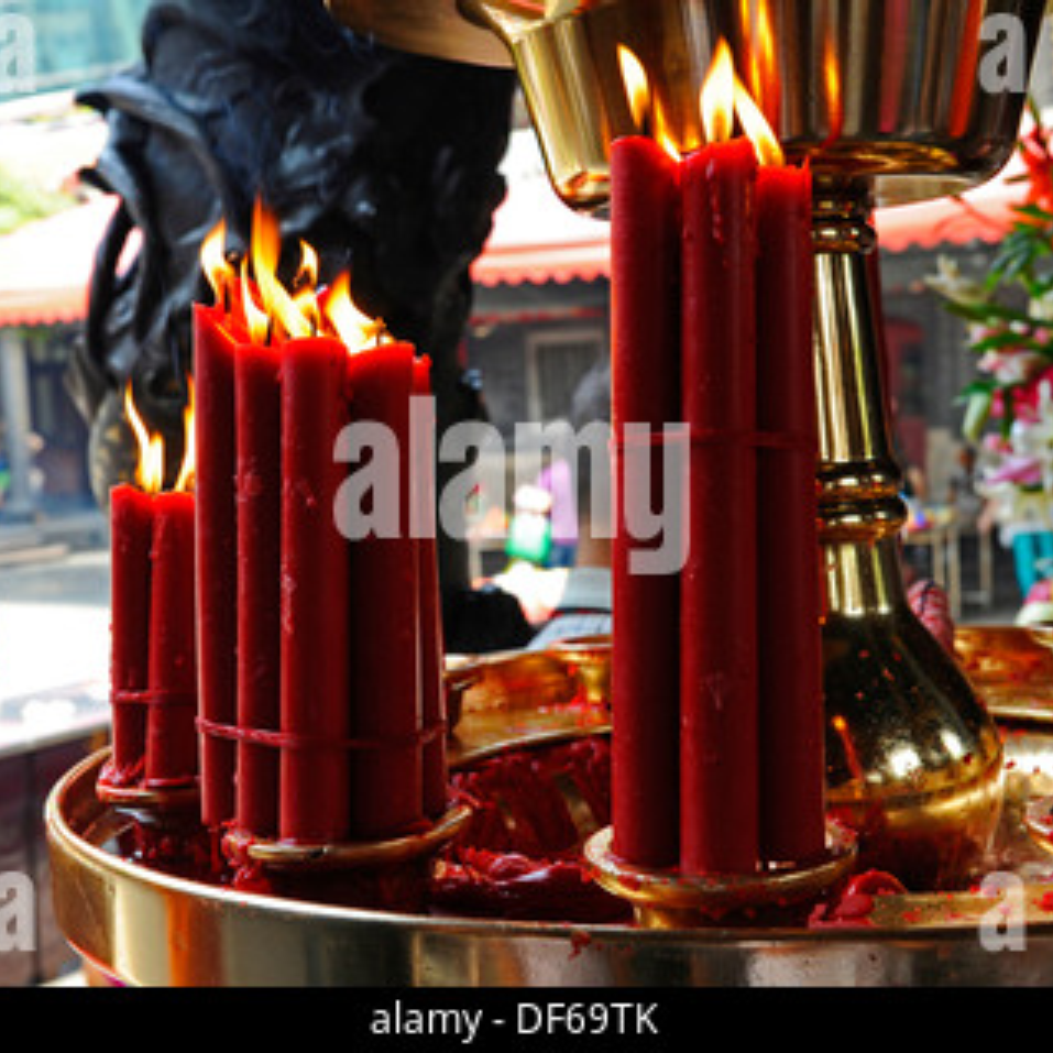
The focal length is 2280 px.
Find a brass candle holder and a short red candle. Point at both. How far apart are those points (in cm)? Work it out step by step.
Brass candle holder: pixel (724, 889), depth ≈ 68.9 cm
Short red candle: pixel (651, 414), depth ≈ 71.0 cm
Offset in the image plane ≈ 14.6 cm
Depth offset = 71.0 - 68.9 = 2.1 cm
Distance = sqrt(offset in the image plane^2 + depth offset^2) = sqrt(14.6^2 + 2.1^2) = 14.8 cm
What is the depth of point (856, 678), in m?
0.944
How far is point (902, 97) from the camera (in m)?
0.899
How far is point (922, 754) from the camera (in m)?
0.926
